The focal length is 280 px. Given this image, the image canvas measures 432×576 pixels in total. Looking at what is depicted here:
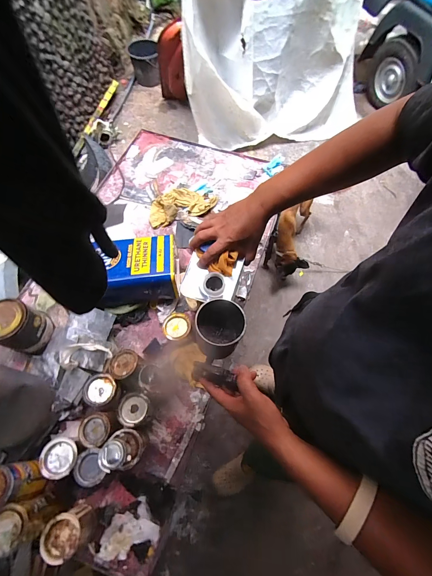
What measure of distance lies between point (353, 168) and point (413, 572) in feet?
1.662

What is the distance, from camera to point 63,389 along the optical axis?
0.686 meters

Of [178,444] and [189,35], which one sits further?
[189,35]

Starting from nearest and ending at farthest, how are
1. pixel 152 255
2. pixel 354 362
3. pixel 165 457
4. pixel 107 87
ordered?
pixel 354 362 < pixel 165 457 < pixel 152 255 < pixel 107 87

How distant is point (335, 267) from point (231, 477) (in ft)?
4.055

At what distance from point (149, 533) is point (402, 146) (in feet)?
2.745

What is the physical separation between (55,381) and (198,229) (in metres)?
0.516

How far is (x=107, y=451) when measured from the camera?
1.894 ft

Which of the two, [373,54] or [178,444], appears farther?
[373,54]

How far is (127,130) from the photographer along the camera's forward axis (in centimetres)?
225.6

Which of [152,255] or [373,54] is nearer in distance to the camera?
[152,255]

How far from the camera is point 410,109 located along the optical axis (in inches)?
13.53

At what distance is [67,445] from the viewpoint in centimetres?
61.1

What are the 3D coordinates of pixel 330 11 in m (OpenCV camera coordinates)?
(0.671, -1.614, 1.611)

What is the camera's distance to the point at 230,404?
445 mm

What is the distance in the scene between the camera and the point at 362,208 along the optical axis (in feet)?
5.874

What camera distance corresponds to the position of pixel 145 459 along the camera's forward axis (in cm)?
64.7

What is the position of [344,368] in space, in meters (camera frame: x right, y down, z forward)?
(0.154, 0.095, 0.326)

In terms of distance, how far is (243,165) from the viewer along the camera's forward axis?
1053 millimetres

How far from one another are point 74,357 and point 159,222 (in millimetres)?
477

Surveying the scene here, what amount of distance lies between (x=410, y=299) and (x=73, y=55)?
102.48 inches

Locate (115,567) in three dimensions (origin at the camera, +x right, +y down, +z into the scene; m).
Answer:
(-0.197, 0.551, 0.558)

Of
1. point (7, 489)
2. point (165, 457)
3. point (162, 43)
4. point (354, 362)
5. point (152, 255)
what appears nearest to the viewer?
point (354, 362)
